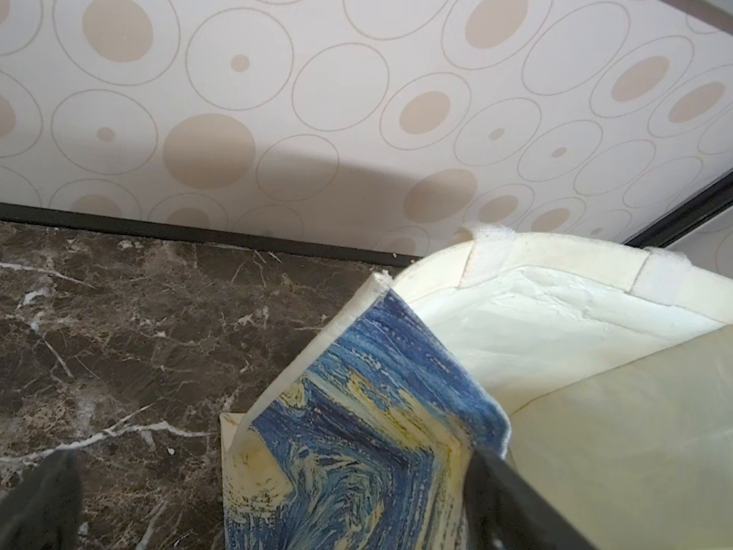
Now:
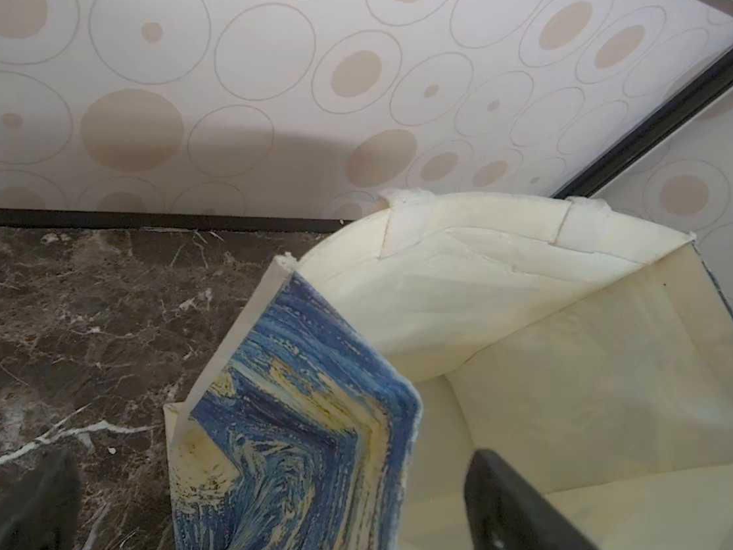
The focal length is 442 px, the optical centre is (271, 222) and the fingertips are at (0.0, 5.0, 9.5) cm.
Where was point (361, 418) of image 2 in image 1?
[440, 437]
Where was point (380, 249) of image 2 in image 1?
[459, 279]
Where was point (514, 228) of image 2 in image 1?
[589, 273]
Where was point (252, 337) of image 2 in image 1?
[333, 350]
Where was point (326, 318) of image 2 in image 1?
[417, 334]
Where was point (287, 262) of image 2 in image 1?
[384, 279]
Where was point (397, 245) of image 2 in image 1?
[475, 277]
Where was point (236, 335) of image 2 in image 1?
[317, 347]
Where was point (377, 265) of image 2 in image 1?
[452, 295]
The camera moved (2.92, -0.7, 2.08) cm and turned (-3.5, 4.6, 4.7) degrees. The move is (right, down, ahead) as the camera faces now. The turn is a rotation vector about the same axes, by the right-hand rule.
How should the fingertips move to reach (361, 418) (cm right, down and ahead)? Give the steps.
Same point in image 1: (440, 437)
Lens distortion: small
Corrected for the turn = (440, 437) rotated by (3.5, -4.6, -4.7) degrees = (412, 387)
Shift in x = 412 - 361 = 51 px
Pixels from centre = 412 - 271 = 141 px
Depth = (focal length × move right - pixels from centre × move ahead) / shift = (442 × 2.92 - 141 × 2.08) / 51 = (1290.64 - 293.28) / 51 = 997.36 / 51 = 19.6 cm
Right of the camera ≈ 3.9 cm
Down from the camera ≈ 8.1 cm
Offset = (right, down, depth) - fingertips = (3.9, 8.1, 19.6) - (0.0, 5.0, 9.5) = (3.9, 3.1, 10.1) cm
Between the fingers? no
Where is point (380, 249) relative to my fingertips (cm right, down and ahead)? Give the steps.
Same point in image 1: (459, 279)
Lens distortion: small
Corrected for the turn = (459, 279) rotated by (3.5, -4.6, -4.7) degrees = (420, 237)
Shift in x = 420 - 380 = 40 px
Pixels from centre = 420 - 271 = 149 px
Depth = (focal length × move right - pixels from centre × move ahead) / shift = (442 × 2.92 - 149 × 2.08) / 40 = (1290.64 - 309.92) / 40 = 980.72 / 40 = 24.5 cm
Right of the camera = (x - centre x) × depth / focal length = (380 - 271) × 24.5 / 442 = 6.0 cm
Down from the camera = (y - centre y) × depth / focal length = (249 - 222) × 24.5 / 442 = 1.5 cm
Offset = (right, down, depth) - fingertips = (6.0, 1.5, 24.5) - (0.0, 5.0, 9.5) = (6.0, -3.5, 15.0) cm
Between the fingers? no
